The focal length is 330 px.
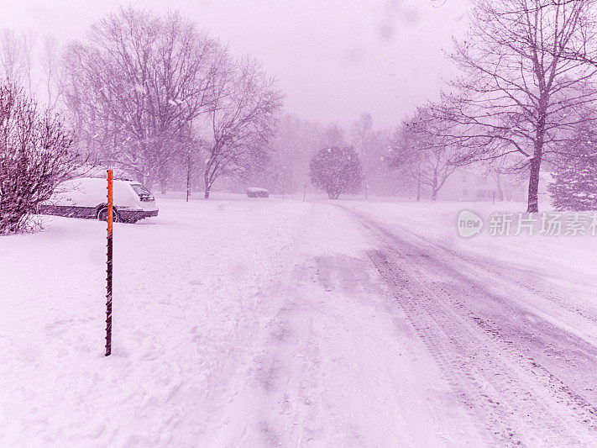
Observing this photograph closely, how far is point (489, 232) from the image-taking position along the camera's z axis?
12644mm

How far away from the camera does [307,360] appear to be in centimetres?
313

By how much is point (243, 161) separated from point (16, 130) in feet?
90.4

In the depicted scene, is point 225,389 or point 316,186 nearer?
point 225,389

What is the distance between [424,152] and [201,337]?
46.4 metres

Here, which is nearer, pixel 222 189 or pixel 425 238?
pixel 425 238

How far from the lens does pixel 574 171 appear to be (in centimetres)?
2293

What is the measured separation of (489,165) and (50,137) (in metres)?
18.3

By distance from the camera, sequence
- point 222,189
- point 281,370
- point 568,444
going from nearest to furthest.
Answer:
1. point 568,444
2. point 281,370
3. point 222,189

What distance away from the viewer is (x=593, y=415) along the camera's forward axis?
238 cm

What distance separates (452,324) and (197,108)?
30.3 m

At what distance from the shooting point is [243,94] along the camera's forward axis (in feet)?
108

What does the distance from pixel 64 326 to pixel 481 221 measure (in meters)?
16.4

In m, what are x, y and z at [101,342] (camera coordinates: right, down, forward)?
(-1.90, 1.14, 3.21)

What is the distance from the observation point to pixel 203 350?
3.22 meters

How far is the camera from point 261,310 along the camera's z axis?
4.39m

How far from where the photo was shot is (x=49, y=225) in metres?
7.55

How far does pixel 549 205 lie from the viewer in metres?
33.9

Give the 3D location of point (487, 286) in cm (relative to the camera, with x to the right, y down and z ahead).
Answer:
(335, 110, 567)

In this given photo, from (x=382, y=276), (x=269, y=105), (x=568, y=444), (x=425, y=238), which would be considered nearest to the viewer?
(x=568, y=444)

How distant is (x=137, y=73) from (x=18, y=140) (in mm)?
24375

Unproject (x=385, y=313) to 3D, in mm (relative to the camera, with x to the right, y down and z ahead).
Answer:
(1182, 1209, 4348)

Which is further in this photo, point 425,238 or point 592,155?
point 592,155
